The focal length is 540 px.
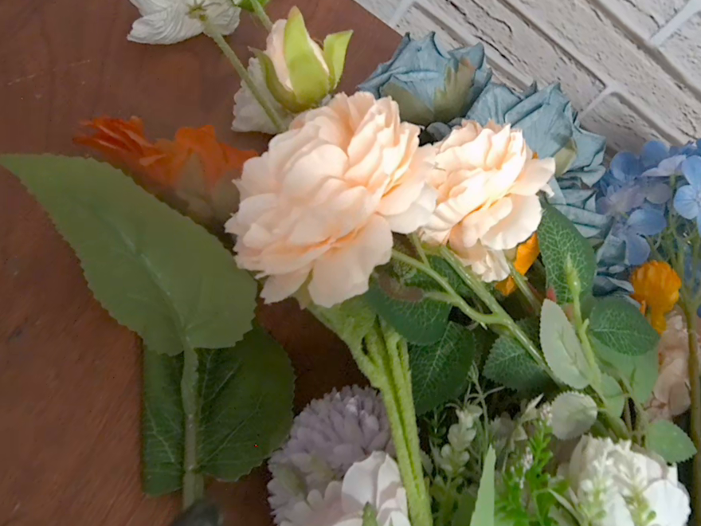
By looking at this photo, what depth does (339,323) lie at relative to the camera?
221 millimetres

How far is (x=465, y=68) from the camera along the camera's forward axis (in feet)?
0.936

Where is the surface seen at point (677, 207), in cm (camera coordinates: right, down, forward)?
(20.2, -3.1, 29.4)

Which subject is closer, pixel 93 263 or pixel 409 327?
pixel 409 327

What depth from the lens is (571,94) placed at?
0.443 m

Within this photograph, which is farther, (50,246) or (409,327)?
(50,246)

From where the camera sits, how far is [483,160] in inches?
7.87

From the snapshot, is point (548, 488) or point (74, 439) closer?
point (548, 488)

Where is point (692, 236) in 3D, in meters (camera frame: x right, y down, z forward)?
(0.230, -0.015, 0.319)

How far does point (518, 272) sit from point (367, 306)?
69mm

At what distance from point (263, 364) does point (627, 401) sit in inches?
6.55

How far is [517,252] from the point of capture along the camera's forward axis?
231 millimetres

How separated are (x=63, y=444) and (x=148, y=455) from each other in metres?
0.029

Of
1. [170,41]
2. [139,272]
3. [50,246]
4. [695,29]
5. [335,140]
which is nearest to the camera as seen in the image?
[335,140]

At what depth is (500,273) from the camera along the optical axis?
0.682 feet

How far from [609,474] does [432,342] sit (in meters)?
0.083

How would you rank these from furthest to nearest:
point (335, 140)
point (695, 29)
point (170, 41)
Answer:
1. point (695, 29)
2. point (170, 41)
3. point (335, 140)

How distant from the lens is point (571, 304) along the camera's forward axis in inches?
8.82

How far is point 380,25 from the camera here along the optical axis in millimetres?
421

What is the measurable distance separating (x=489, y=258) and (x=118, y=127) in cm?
14.9

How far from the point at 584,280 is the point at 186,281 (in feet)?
0.538

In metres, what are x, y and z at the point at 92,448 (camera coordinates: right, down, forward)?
(-0.092, 0.064, 0.242)

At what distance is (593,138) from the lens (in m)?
0.269
